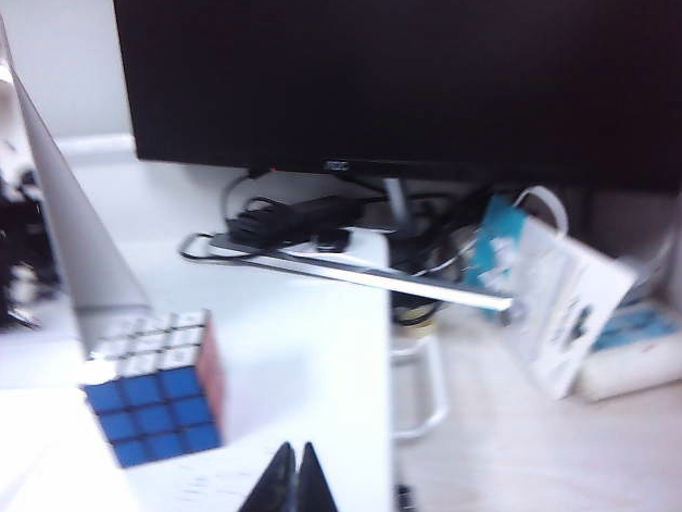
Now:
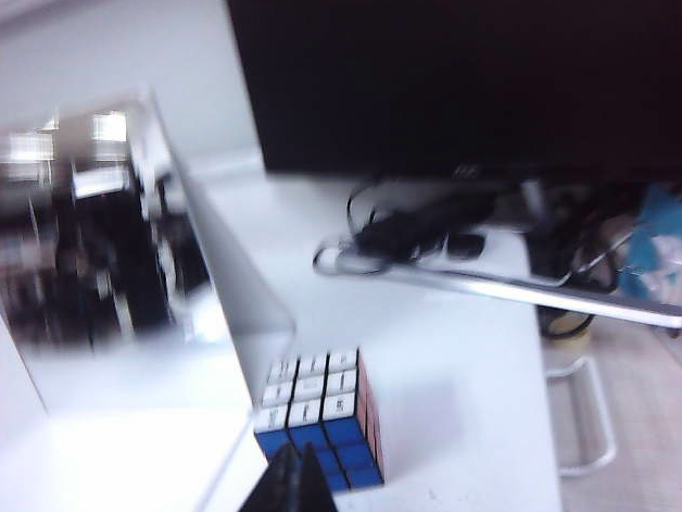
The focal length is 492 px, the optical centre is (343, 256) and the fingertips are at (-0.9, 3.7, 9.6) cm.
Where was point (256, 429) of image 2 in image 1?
[85, 384]
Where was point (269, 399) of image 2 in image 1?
[103, 354]
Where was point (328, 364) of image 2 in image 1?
[173, 323]
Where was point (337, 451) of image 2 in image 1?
[171, 406]
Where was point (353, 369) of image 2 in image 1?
[200, 326]
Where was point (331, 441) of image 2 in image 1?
[165, 395]
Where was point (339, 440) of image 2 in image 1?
[174, 393]
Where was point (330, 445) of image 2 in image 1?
[164, 398]
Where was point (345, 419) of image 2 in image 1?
[182, 369]
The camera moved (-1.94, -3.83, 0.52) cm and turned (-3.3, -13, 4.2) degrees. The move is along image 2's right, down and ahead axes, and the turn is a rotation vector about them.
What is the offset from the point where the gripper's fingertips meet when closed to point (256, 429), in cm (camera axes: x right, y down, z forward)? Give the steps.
Match in image 1: (85, 384)
Lens distortion: small
Without the rotation = (85, 384) rotated by (3.3, 13, -4.2) degrees = (224, 358)
Shift in y = 358 - 429 = -71 px
Pixels from centre = 358 - 256 = 102 px
Depth = (focal length * move down - pixels from centre * move ahead) / shift = (492 * (-3.83) - 102 * 0.52) / (-71) = (-1884.36 - 53.04) / (-71) = -1937.4 / (-71) = 27.3 cm
Right of the camera = (x - centre x) * depth / focal length = (256 - 343) * 27.3 / 492 = -4.8 cm
Down from the camera = (y - centre y) * depth / focal length = (429 - 256) * 27.3 / 492 = 9.6 cm
Offset = (right, down, depth) - fingertips = (-4.8, 9.6, 27.3) - (-0.9, 3.7, 9.6) = (-3.9, 5.9, 17.7) cm
Between the fingers? no
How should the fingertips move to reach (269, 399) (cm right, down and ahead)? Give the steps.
Match in image 1: (103, 354)
Lens distortion: small
Without the rotation = (103, 354) rotated by (3.3, 13, -4.2) degrees = (237, 330)
Shift in y = 330 - 399 = -69 px
Pixels from centre = 330 - 256 = 74 px
Depth = (focal length * move down - pixels from centre * move ahead) / shift = (492 * (-3.83) - 74 * 0.52) / (-69) = (-1884.36 - 38.48) / (-69) = -1922.84 / (-69) = 27.9 cm
Right of the camera = (x - centre x) * depth / focal length = (269 - 343) * 27.9 / 492 = -4.2 cm
Down from the camera = (y - centre y) * depth / focal length = (399 - 256) * 27.9 / 492 = 8.1 cm
Offset = (right, down, depth) - fingertips = (-4.2, 8.1, 27.9) - (-0.9, 3.7, 9.6) = (-3.3, 4.4, 18.3) cm
Between the fingers? no
